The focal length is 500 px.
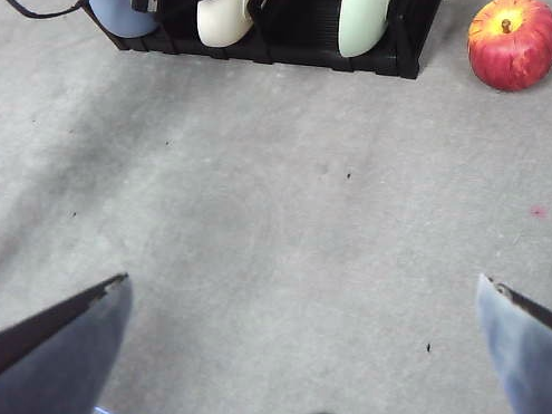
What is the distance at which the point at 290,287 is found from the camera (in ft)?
1.385

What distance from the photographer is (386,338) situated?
37.4 centimetres

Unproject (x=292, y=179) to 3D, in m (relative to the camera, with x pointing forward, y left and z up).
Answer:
(0.470, -0.016, 0.026)

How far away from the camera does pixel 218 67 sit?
582mm

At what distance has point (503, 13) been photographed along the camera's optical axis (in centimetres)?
38.7

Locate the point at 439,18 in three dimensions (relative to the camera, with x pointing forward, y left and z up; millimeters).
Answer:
(491, -165, 190)

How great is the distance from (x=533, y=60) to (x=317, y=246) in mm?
229

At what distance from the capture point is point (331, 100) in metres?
0.496

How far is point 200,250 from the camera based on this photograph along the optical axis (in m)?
0.472

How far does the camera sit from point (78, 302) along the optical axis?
11.1 centimetres

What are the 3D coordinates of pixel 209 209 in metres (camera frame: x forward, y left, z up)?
(0.491, 0.064, -0.002)

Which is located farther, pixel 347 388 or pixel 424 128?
pixel 424 128

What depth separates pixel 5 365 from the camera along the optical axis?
8.6 cm

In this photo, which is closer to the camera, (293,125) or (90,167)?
(293,125)

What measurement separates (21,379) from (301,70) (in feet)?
1.576

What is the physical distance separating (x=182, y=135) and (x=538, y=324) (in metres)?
0.487

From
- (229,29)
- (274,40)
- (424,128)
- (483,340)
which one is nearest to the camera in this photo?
(483,340)

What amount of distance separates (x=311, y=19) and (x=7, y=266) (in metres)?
0.417

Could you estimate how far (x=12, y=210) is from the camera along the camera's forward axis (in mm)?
596

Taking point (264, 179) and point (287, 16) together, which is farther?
point (287, 16)

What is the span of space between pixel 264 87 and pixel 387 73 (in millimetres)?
134

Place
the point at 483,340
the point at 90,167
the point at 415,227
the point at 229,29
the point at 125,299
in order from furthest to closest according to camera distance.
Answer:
the point at 90,167
the point at 229,29
the point at 415,227
the point at 483,340
the point at 125,299

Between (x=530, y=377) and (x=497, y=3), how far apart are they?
0.373 m
